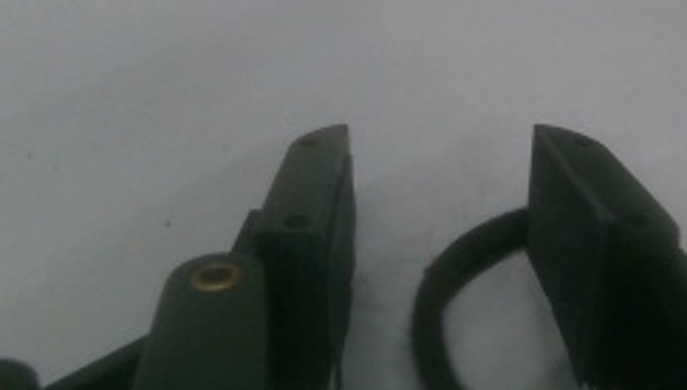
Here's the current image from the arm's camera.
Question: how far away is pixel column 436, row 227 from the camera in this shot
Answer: Looks like 117 mm.

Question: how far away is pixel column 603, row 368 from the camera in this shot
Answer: Looks like 71 mm.

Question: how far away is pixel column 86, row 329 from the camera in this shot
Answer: Looks like 105 mm.

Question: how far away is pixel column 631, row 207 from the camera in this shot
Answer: Looks like 70 mm.

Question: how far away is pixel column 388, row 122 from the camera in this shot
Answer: Looks like 126 mm.

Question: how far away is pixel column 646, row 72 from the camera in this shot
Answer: Looks like 137 mm.

